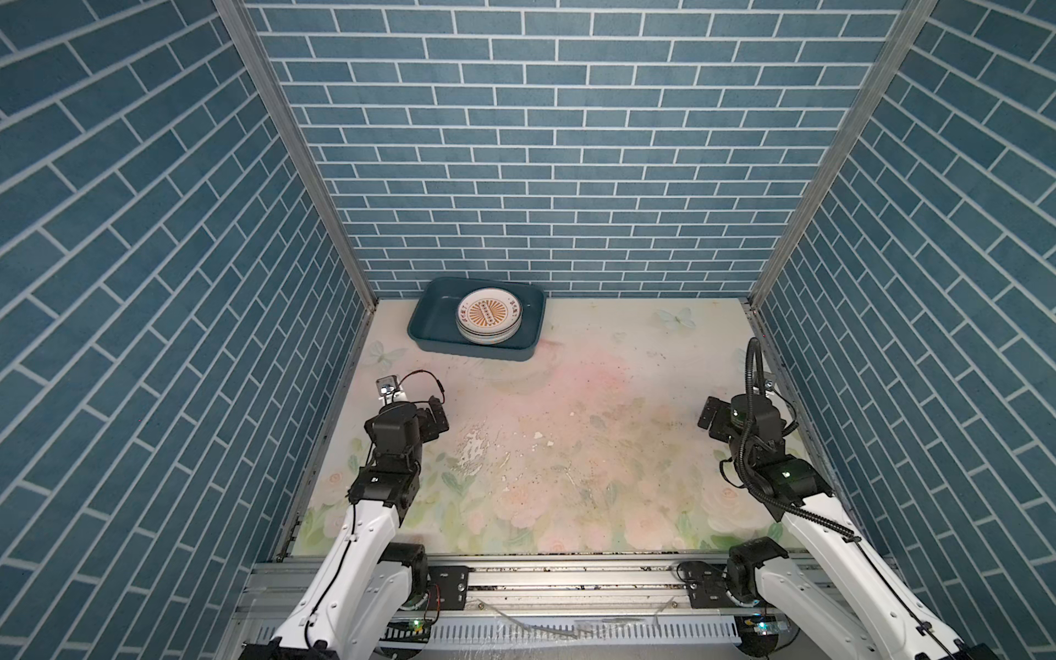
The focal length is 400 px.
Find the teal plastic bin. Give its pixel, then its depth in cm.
(434, 332), 116.3 cm
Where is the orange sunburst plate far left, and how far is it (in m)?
(487, 315), 1.130 m
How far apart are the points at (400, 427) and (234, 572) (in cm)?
46.5
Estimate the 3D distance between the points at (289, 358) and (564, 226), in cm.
72.8
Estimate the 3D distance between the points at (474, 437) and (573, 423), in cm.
23.9
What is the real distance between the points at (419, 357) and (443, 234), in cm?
34.4
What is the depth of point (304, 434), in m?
0.955
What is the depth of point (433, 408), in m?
0.775
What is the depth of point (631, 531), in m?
0.821
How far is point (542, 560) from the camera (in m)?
0.820
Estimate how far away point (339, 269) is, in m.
1.121
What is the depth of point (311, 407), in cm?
98.0
